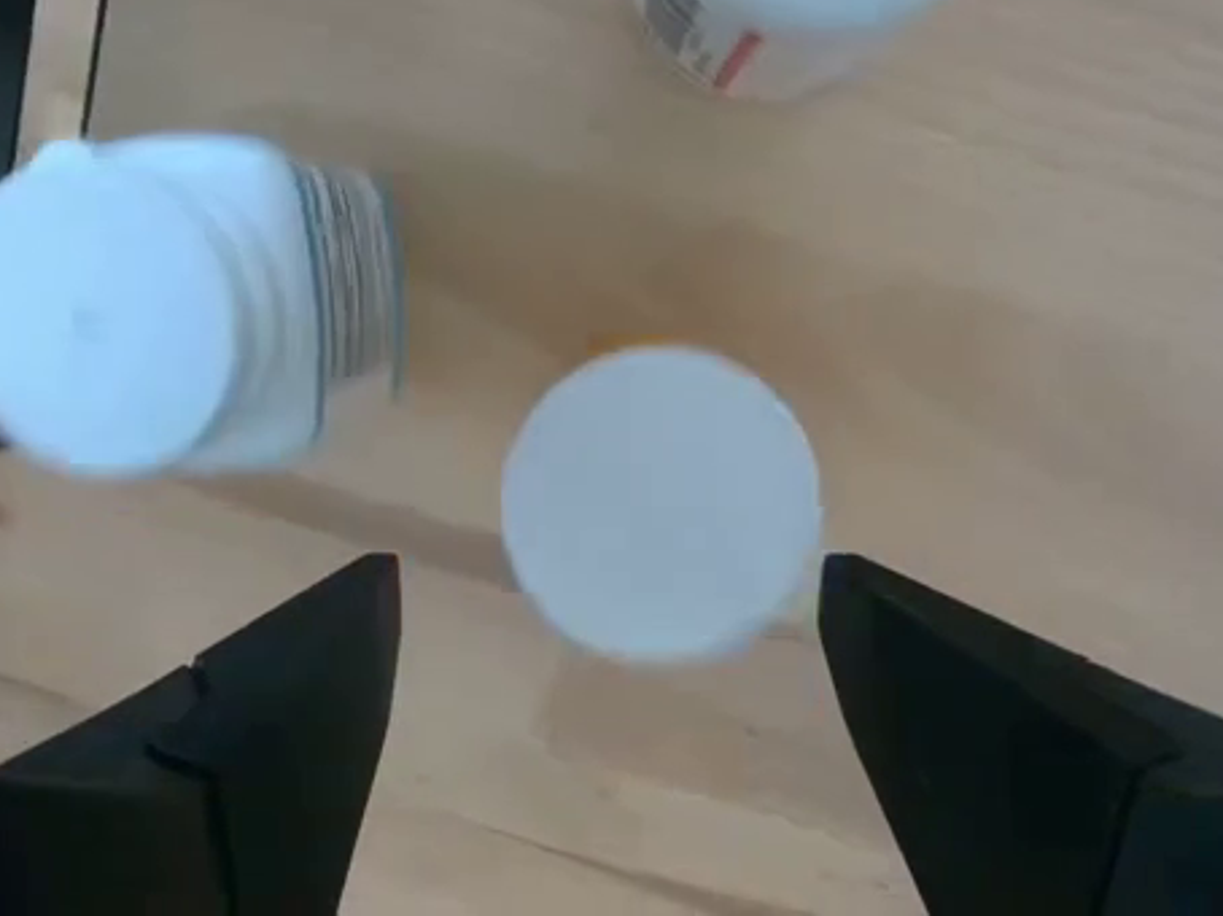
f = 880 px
Q1. If the image were flipped so that left becomes right, which side of the white bottle at 171,308 would the white round cap at 661,472 be on, left or right?
A) right
B) left
A1. B) left

Q2. Approaching the white round cap at 661,472 to sweep it over to the white bottle at 171,308: come at it from the right or left, in camera terms?
A) left
B) right
A2. B) right

Q3. Which side of the photo, top or bottom, should a crop start from so that the white bottle at 171,308 disappears before the white round cap at 661,472?
A) top
B) bottom
A3. A) top

